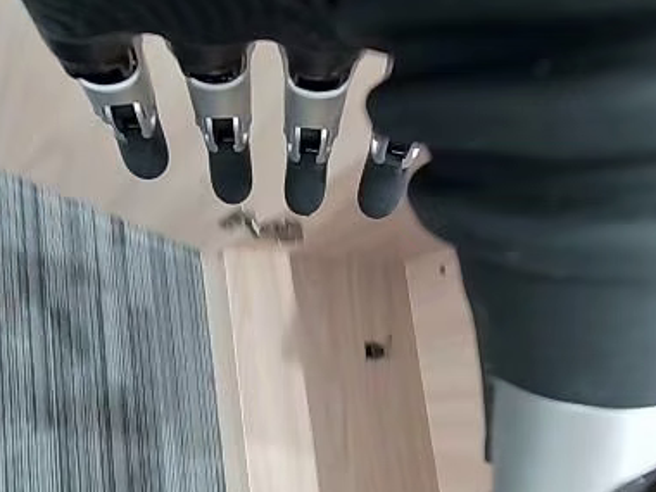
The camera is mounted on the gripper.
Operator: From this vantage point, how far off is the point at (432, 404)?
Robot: It's about 781 mm away.
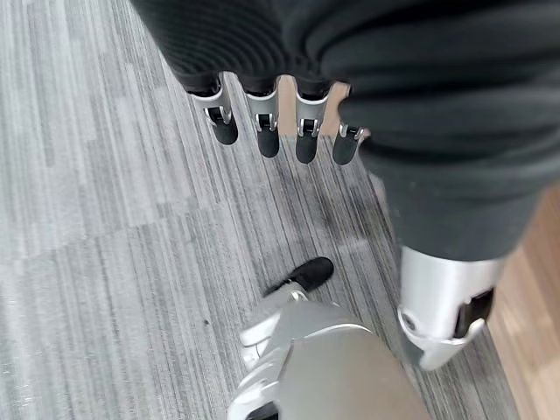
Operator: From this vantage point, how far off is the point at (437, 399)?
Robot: It's about 614 mm away.
